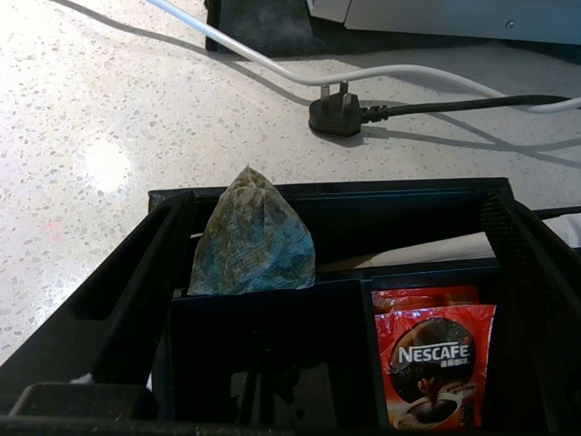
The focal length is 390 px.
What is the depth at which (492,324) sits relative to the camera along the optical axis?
0.611 feet

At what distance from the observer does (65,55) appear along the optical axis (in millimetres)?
296

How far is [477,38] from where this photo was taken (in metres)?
0.358

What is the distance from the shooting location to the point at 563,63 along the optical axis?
36.7 cm

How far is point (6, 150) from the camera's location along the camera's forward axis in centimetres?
25.3

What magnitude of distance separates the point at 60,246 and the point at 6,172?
0.063 metres

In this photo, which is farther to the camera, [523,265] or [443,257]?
[443,257]

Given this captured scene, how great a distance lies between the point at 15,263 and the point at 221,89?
0.577ft

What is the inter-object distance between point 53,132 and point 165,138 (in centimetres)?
7.1

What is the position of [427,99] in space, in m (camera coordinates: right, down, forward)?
(0.116, -0.101, 0.325)

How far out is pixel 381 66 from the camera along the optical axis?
1.012ft

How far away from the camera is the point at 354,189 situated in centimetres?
17.1

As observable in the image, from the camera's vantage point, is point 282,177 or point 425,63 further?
point 425,63

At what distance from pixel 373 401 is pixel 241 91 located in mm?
236

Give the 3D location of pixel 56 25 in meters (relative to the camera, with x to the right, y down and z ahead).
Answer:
(-0.182, -0.150, 0.311)

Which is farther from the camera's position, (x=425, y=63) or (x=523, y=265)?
(x=425, y=63)

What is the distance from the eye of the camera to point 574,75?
14.35 inches

